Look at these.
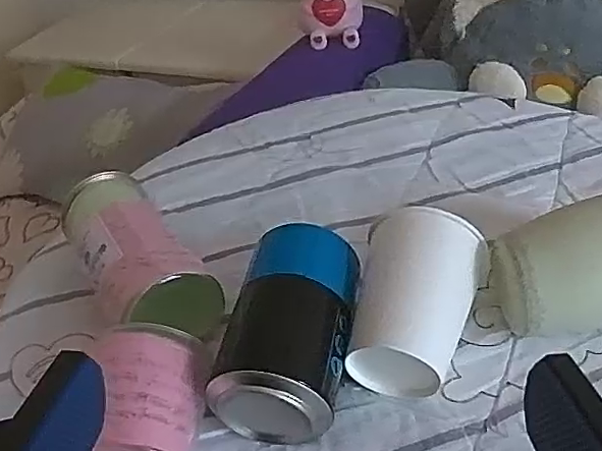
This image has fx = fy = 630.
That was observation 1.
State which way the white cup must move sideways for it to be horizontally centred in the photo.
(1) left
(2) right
1

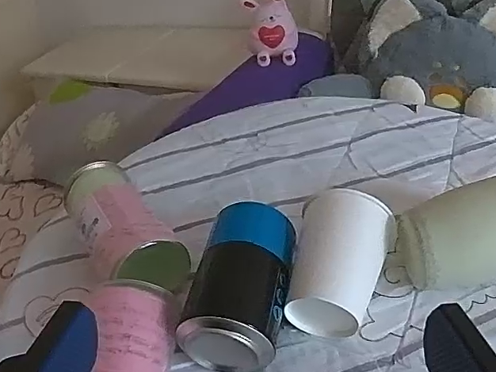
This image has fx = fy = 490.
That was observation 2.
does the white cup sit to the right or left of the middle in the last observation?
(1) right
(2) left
1

